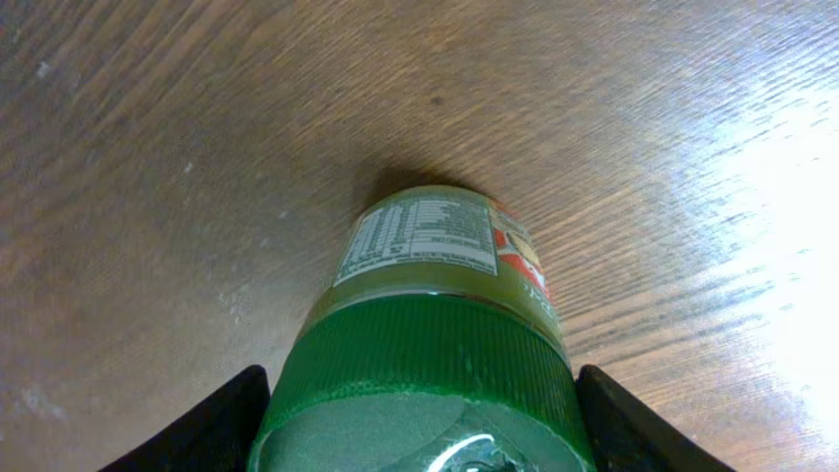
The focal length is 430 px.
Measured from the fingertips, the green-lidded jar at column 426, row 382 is 3.3 centimetres away.
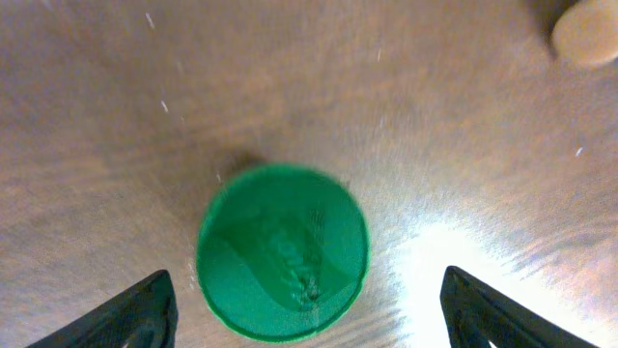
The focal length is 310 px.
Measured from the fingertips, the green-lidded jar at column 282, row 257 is 2.7 centimetres away.
